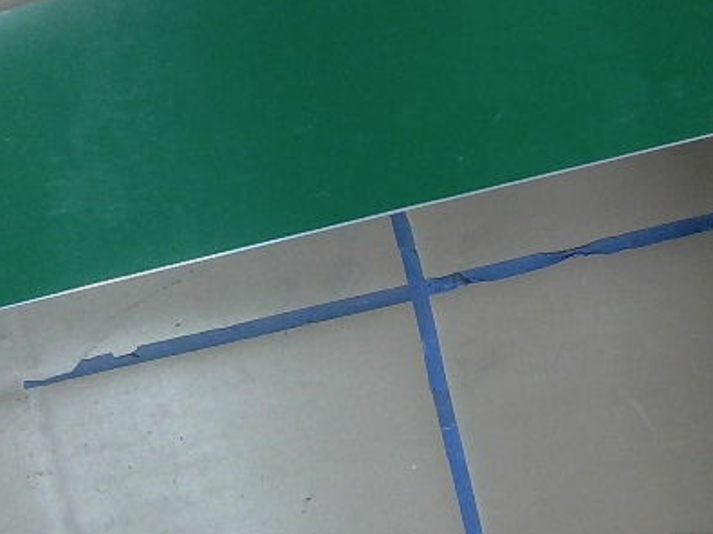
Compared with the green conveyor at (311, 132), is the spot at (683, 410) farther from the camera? yes
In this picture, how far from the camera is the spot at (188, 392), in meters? about 0.515 meters
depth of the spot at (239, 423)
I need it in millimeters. about 515 millimeters
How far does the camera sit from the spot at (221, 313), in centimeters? about 51.0 centimeters
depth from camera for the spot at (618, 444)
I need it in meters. about 0.501 meters
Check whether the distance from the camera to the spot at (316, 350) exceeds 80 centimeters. no
